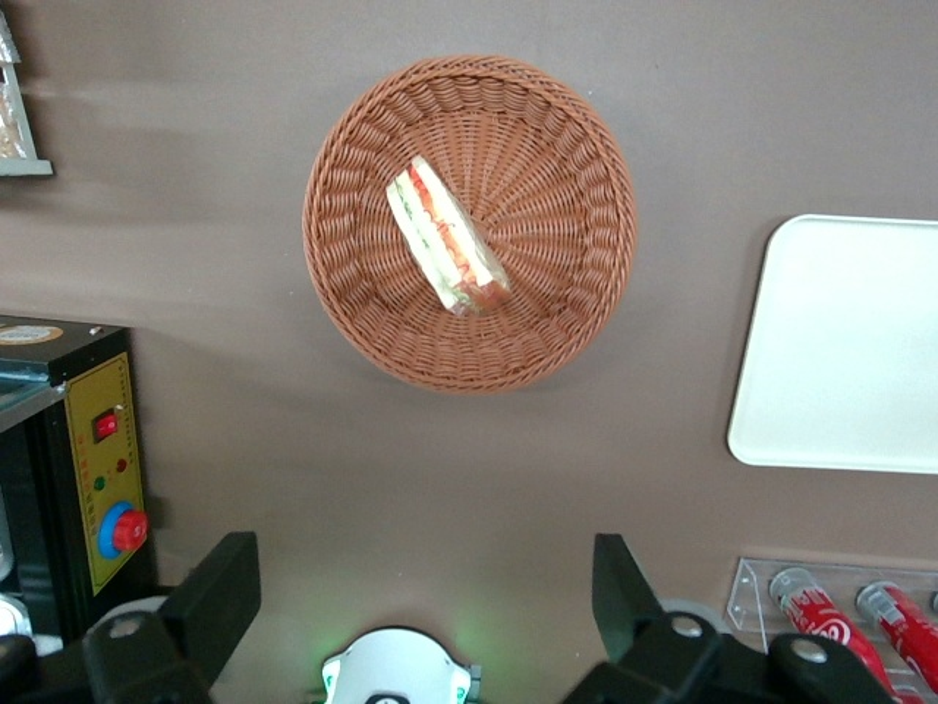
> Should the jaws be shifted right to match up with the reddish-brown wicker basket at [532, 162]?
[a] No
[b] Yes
b
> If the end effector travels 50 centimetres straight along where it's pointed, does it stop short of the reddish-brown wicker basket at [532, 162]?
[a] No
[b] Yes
a
